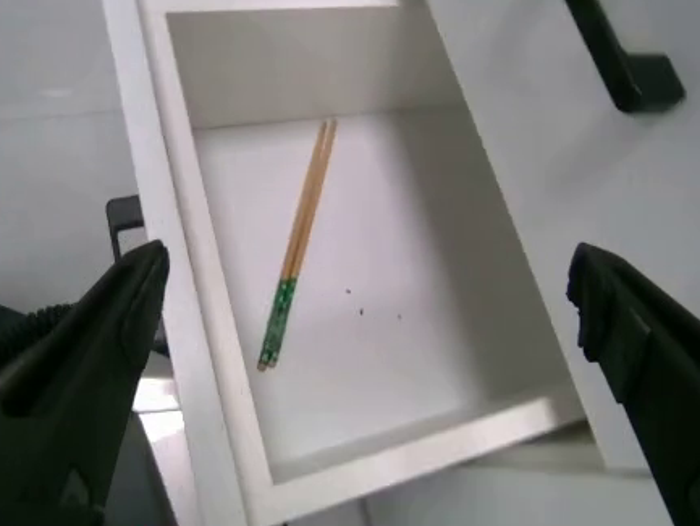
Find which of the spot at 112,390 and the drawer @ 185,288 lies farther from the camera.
the drawer @ 185,288
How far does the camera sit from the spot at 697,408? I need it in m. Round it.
about 0.08 m
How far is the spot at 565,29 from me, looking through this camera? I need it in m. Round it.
about 0.23 m
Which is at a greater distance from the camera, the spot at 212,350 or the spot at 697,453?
the spot at 212,350
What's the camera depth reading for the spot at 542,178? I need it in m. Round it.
about 0.26 m
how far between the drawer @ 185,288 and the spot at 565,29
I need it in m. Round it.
about 0.21 m
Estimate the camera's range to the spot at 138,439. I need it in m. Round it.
about 0.49 m
